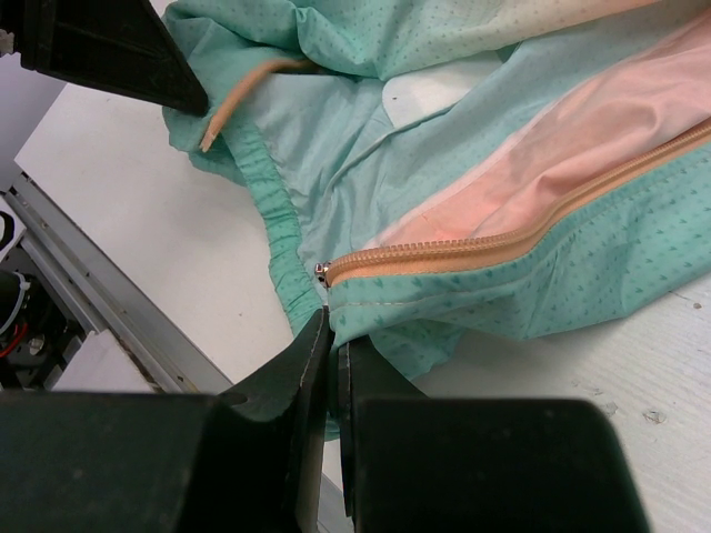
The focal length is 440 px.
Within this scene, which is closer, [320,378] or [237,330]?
[320,378]

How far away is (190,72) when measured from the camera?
24.5 cm

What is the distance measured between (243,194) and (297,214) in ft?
0.231

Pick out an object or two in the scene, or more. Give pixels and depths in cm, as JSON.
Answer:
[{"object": "jacket", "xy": [533, 279], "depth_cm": 15.0}]

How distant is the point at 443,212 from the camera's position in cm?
23.4

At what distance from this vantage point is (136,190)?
0.415 metres

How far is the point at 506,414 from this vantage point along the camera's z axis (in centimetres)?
3.2

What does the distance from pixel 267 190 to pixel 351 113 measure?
0.253 ft

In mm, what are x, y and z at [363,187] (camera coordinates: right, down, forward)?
(5, -53, 267)

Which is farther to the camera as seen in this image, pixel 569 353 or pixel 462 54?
pixel 462 54

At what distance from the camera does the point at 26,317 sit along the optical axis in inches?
16.12

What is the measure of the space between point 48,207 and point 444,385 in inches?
20.78

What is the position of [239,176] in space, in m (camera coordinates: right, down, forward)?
(-0.084, -0.070, 0.315)

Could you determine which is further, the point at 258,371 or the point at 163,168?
the point at 163,168

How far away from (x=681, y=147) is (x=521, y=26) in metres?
0.103

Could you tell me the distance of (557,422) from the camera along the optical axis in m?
0.032

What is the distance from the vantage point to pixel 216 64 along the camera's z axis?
289 millimetres

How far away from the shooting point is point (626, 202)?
0.180 metres
